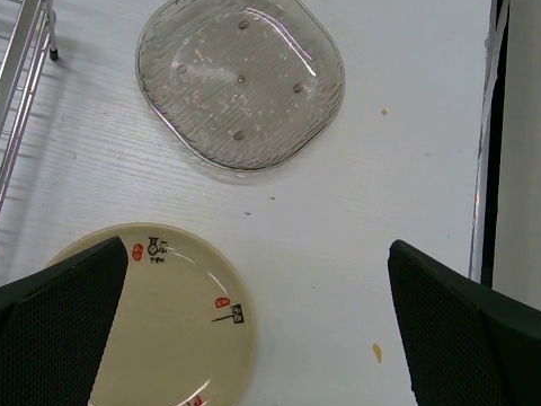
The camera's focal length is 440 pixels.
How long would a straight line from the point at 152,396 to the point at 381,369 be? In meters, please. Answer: Roughly 0.169 m
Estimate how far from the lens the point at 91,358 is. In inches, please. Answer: Roughly 4.8 in
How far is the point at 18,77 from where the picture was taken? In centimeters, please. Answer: Roughly 21.6 cm
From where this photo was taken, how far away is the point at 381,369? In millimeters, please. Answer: Roughly 337 mm
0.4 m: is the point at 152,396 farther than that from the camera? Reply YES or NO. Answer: NO
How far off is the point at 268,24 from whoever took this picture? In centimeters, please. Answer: Roughly 34.8 cm
